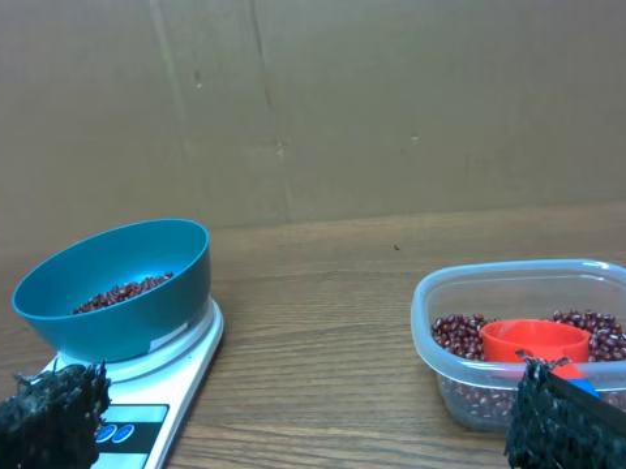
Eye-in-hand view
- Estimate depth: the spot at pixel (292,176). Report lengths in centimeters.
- 62.5 centimeters.
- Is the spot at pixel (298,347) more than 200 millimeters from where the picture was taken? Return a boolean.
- True
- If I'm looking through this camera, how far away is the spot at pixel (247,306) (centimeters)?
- 46.2 centimeters.
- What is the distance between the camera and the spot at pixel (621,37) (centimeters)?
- 48.3 centimeters.
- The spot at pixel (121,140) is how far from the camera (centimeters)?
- 64.6 centimeters.
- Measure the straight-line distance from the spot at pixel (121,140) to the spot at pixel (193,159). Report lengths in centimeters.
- 11.7 centimeters.
